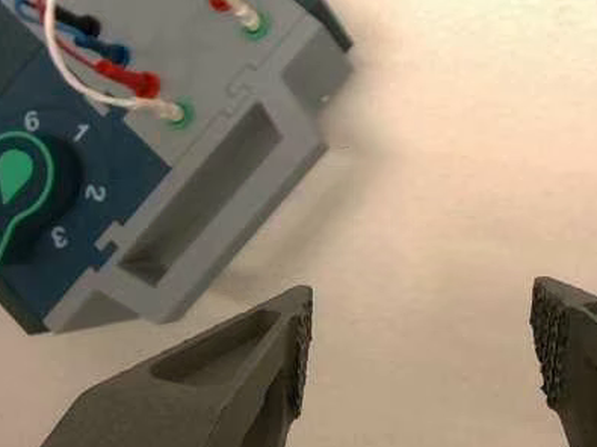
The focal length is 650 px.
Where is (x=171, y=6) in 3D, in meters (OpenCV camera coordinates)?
(-0.062, -0.108, 0.323)

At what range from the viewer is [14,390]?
1.412 ft

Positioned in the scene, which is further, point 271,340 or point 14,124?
point 14,124

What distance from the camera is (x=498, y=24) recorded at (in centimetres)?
35.2

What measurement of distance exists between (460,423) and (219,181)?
0.601ft

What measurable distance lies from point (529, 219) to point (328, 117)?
131mm

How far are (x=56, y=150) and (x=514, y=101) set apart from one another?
239 millimetres

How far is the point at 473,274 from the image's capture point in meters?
0.350

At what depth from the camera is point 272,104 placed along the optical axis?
0.304 m

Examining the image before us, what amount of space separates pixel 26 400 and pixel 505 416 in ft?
0.952

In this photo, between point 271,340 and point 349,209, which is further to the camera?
point 349,209

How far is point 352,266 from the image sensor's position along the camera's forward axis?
371mm

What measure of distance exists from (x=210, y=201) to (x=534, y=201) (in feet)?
0.568

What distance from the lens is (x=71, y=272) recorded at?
33.2 centimetres

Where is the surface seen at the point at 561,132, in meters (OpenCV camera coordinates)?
(0.146, -0.051, 0.339)

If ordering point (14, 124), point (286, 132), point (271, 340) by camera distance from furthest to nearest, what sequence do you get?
point (14, 124) → point (286, 132) → point (271, 340)

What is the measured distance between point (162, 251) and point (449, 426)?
0.179m

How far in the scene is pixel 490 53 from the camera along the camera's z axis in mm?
353

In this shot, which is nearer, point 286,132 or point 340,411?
point 286,132

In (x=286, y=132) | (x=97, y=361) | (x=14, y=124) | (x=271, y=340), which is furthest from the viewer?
(x=97, y=361)

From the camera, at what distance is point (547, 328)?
12.8 centimetres

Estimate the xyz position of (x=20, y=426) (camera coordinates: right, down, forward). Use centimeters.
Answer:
(-16.8, 12.4, 42.8)

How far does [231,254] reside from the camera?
314 mm
